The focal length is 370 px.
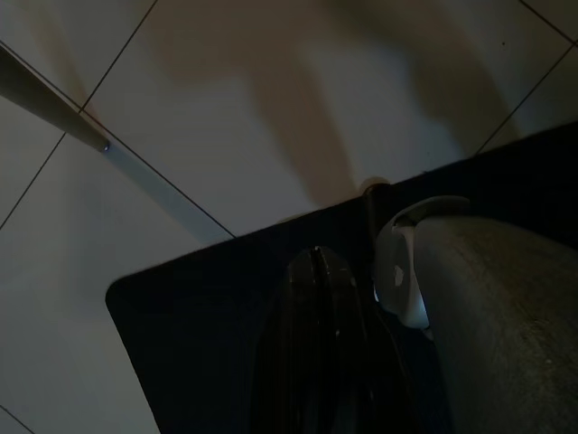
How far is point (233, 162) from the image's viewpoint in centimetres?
60.3

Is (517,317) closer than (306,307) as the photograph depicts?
No

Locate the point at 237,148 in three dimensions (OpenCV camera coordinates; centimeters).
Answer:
(-9.0, -11.0, 60.0)

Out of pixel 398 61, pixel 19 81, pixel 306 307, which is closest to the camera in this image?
pixel 306 307

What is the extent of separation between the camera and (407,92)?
57.6cm

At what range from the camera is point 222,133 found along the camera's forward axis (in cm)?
59.9

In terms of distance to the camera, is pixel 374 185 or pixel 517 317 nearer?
pixel 517 317

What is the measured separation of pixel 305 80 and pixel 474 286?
0.510 meters

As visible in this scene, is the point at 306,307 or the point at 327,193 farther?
the point at 327,193

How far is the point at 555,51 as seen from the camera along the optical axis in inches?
22.07

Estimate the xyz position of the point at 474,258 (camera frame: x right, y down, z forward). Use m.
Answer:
(0.072, 0.017, 0.146)

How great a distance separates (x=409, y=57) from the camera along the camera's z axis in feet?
1.868

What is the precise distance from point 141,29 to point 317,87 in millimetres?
297

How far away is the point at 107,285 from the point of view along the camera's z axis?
63.1 centimetres

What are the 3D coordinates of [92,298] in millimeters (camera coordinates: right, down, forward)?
(-345, 142, 634)

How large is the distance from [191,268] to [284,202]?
0.630 ft

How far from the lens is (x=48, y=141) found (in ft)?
2.011

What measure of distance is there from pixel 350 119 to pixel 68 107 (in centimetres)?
39.6

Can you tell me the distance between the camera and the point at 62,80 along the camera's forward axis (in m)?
0.601

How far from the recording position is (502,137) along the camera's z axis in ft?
1.884

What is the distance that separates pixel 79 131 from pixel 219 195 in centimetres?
21.9

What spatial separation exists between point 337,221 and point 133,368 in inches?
17.05

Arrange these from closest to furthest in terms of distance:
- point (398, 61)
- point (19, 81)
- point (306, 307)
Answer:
point (306, 307) → point (19, 81) → point (398, 61)
